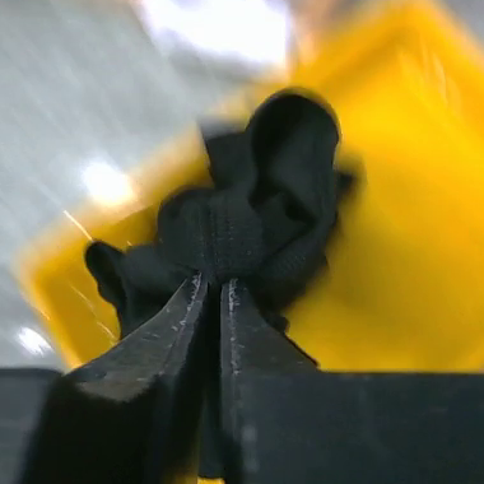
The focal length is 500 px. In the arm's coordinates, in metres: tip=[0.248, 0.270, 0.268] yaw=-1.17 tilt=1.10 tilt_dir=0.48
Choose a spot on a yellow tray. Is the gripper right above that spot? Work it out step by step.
Yellow tray: pixel (483, 226)
Going straight down, the gripper lands at: (281, 317)
Offset right in the image ≈ 0.161 m
Offset up in the image ≈ 0.071 m
Image right, in the arm's axes = (cos(yaw), sin(yaw)) = (cos(-1.17), sin(-1.17)) = (0.390, -0.921)
Image up, in the arm's axes = (-sin(yaw), cos(yaw)) = (0.921, 0.390)
Move = offset right × image right + offset up × image up = 0.161 × (0.390, -0.921) + 0.071 × (0.921, 0.390) = (0.128, -0.121) m
Target = tip + move = (0.248, 0.270) + (0.128, -0.121) = (0.376, 0.149) m
Distance to move = √(0.128² + (-0.121)²) = 0.176 m
Lined up (within 0.02 m)? 0.176 ≥ 0.02, so no
